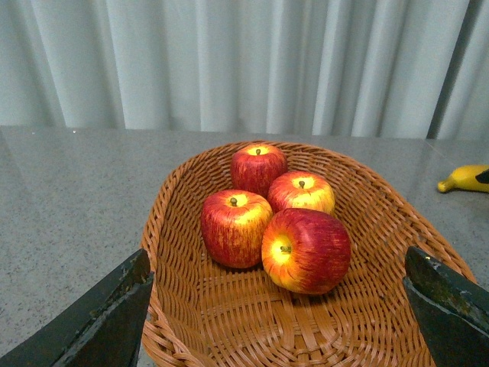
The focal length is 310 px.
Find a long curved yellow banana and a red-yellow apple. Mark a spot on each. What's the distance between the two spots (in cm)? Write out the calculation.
Long curved yellow banana: at (461, 179), depth ≈ 43.6 cm
Red-yellow apple: at (306, 248), depth ≈ 22.0 cm
Gap across the image ≈ 27.4 cm
Depth gap = 43.6 − 22.0 = 21.6 cm
Distance = √(gap across the image² + depth gap²) = √(27.4² + 21.6²) = 34.9 cm
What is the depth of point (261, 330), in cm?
23.4
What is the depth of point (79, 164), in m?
0.506
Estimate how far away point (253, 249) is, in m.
0.270
